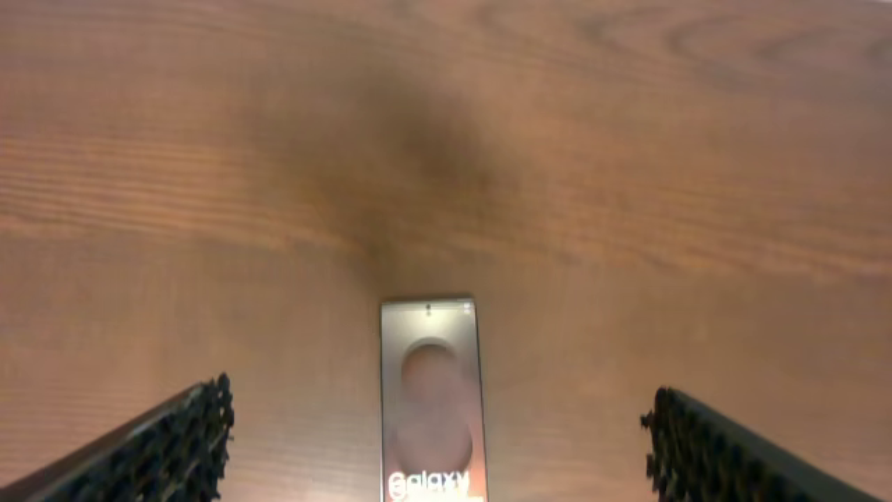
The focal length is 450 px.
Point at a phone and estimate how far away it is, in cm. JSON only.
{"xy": [432, 382], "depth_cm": 34.7}
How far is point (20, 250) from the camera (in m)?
0.335
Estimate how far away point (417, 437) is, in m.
0.335
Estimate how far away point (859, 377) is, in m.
0.397
